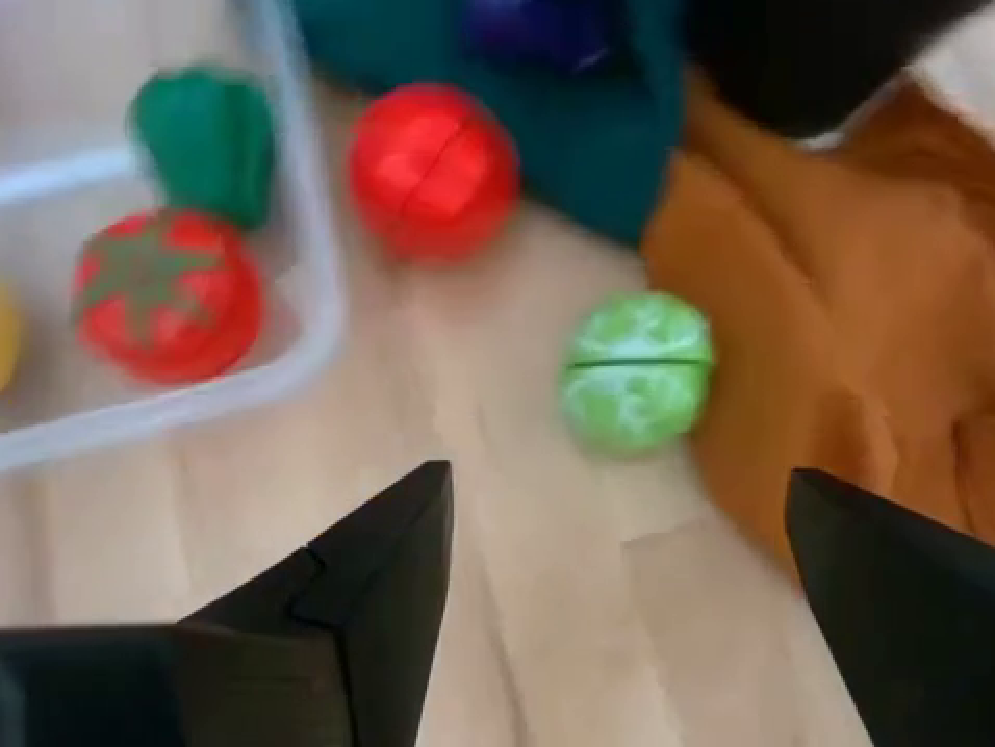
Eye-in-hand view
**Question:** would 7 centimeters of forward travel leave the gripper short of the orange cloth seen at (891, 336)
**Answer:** Yes

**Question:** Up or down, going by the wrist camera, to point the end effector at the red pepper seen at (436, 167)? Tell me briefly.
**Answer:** Move up in the image.

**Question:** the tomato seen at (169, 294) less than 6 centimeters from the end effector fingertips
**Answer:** No

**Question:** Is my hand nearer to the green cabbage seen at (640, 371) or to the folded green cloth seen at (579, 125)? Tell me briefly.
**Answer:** Nearer: the green cabbage

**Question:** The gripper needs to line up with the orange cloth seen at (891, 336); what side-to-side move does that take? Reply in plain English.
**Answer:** For the orange cloth seen at (891, 336): 10.6 centimeters to the right.

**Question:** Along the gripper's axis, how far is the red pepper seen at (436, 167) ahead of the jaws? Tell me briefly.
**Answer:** Approximately 12.2 centimeters.

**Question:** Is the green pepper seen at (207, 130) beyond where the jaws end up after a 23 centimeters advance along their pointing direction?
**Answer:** No

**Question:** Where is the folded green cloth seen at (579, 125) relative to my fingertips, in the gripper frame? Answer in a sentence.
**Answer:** You'd move 0.2 centimeters to the left, 5.5 centimeters up and 15.3 centimeters forward.

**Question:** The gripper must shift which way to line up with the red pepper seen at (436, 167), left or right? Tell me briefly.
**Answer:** Left, no doubt.

